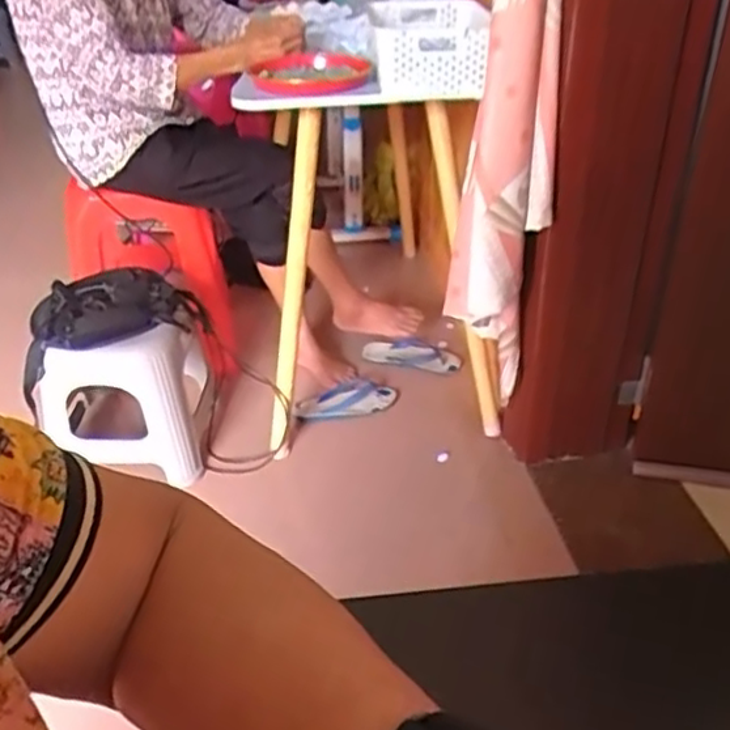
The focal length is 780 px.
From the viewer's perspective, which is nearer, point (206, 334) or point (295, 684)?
point (295, 684)

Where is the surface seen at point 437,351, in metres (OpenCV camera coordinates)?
(0.183, -0.035, 1.959)

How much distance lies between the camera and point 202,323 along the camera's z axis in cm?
163.1

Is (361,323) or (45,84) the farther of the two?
(361,323)

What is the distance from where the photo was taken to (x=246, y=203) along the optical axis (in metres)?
1.62

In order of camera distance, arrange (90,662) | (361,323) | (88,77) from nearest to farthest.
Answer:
1. (90,662)
2. (88,77)
3. (361,323)

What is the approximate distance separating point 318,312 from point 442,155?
24.30 inches

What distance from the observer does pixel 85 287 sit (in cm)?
152.3

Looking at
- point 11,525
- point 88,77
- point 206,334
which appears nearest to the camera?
point 11,525

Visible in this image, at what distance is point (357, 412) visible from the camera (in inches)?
69.63

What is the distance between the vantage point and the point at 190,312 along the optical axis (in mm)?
1587

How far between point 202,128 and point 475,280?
26.72 inches

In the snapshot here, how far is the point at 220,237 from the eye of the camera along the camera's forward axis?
2.29 m

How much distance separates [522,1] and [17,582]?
1057 mm

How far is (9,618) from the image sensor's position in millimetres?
263

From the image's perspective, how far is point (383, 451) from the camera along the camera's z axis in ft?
5.65

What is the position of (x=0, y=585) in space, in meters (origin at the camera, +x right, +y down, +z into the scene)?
(-0.122, 0.074, 0.259)

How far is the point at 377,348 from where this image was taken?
1973mm

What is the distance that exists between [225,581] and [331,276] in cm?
158.8

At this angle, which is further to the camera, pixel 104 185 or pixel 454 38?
pixel 104 185

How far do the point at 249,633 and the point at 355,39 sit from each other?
1.52 meters

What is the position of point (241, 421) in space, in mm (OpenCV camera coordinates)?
(-268, 123, 1678)

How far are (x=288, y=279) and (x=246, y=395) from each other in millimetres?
266
